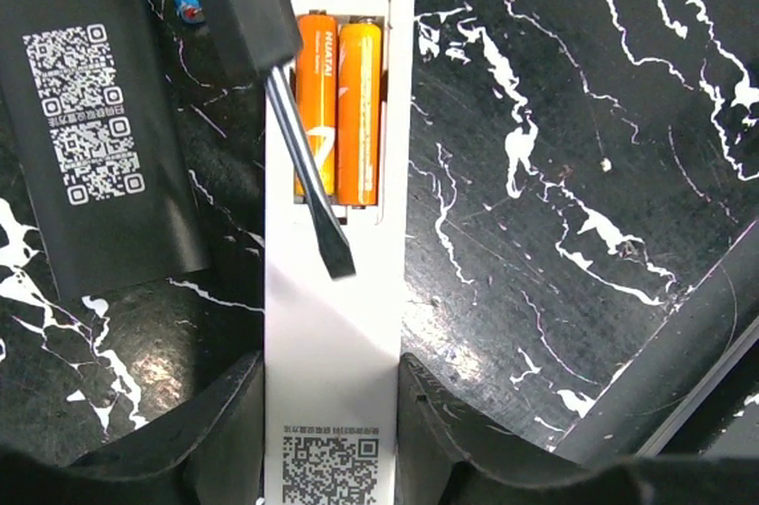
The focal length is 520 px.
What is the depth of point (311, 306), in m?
0.131
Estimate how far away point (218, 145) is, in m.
0.144
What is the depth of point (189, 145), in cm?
14.3
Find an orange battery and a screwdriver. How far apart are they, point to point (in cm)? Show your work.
Orange battery: pixel (358, 78), depth ≈ 12.3 cm
Screwdriver: pixel (250, 15), depth ≈ 8.5 cm
Gap across the image ≈ 2.0 cm
Depth gap = 12.3 − 8.5 = 3.8 cm
Straight-line distance = √(gap across the image² + depth gap²) = √(2.0² + 3.8²) = 4.3 cm
